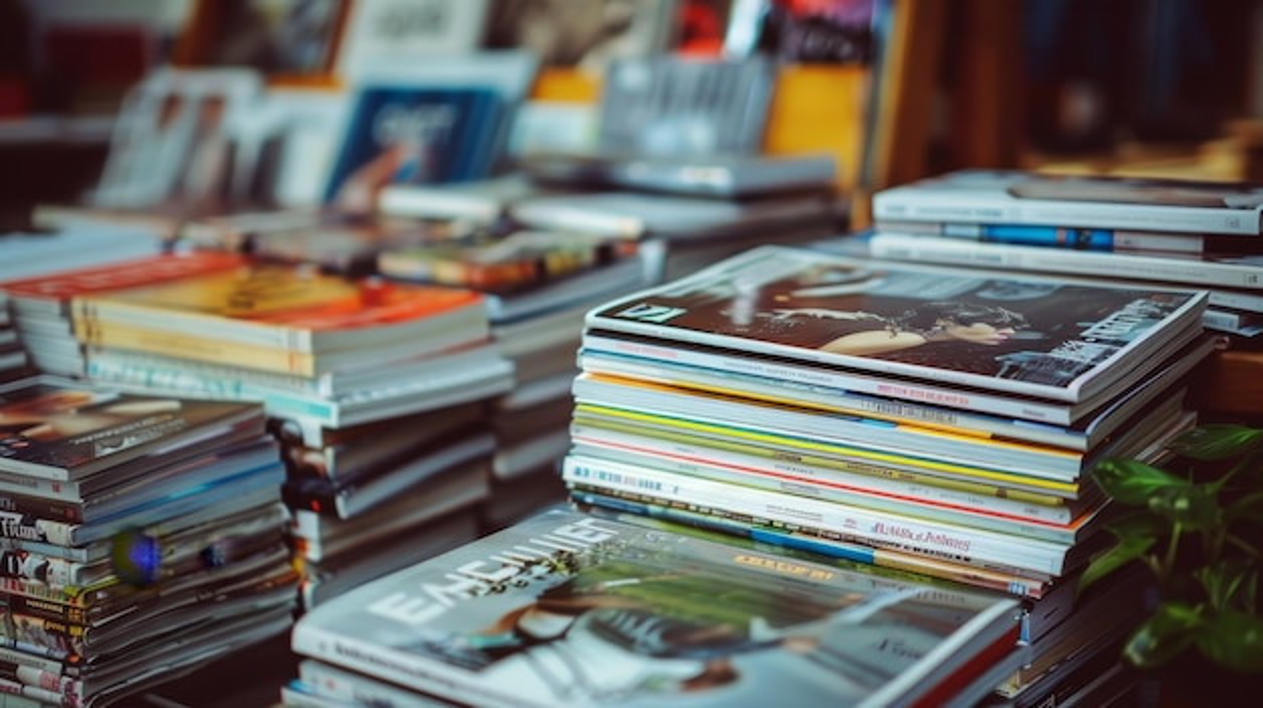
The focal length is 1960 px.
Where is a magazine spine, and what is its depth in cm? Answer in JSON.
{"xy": [846, 495], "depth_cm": 102.9}
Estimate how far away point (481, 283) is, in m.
1.322
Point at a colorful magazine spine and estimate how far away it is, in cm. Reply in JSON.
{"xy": [836, 517], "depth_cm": 102.9}
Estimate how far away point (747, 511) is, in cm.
105.3
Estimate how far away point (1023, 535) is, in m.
0.980
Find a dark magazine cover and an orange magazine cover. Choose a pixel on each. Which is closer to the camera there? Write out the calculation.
Dark magazine cover: at (912, 319), depth ≈ 107.2 cm
Orange magazine cover: at (291, 309), depth ≈ 125.6 cm
Compare the depths: 107.2 < 125.6
Answer: dark magazine cover
